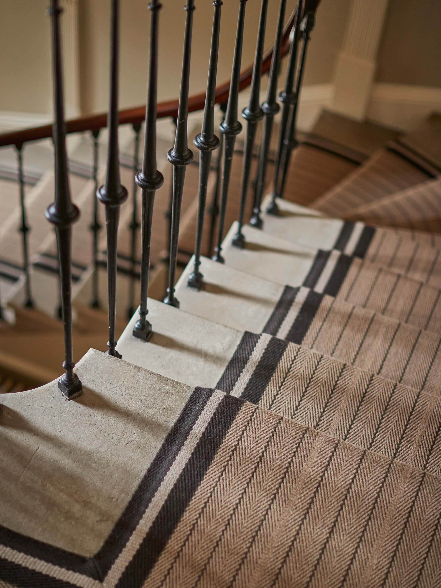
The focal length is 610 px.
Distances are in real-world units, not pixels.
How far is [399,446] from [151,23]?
91cm

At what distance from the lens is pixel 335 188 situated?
11.0 ft

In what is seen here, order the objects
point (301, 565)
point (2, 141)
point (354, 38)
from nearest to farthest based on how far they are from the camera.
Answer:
point (301, 565) < point (2, 141) < point (354, 38)

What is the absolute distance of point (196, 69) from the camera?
3.76 m

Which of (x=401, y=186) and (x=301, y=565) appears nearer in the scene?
(x=301, y=565)

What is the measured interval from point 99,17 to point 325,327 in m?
3.08

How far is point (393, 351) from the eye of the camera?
60.9 inches

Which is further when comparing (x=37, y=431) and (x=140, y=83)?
(x=140, y=83)

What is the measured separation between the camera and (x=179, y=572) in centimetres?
96

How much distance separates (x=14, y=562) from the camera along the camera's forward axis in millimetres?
955

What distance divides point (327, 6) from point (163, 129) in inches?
53.2

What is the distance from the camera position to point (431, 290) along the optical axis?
5.98 ft

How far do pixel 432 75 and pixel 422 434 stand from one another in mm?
3139

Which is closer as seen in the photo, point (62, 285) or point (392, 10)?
point (62, 285)

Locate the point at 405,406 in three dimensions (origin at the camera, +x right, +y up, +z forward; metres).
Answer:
(0.39, -0.23, 1.29)

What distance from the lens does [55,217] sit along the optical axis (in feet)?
3.26

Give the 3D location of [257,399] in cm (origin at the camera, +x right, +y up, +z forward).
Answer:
(8, -22, 128)

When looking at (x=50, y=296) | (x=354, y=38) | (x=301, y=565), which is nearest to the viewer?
(x=301, y=565)

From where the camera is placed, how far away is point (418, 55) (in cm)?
373

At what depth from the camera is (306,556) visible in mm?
989

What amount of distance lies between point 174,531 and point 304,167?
2886mm

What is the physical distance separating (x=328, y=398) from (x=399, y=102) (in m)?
3.12

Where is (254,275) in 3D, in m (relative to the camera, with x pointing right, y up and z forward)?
(0.10, 0.05, 1.74)
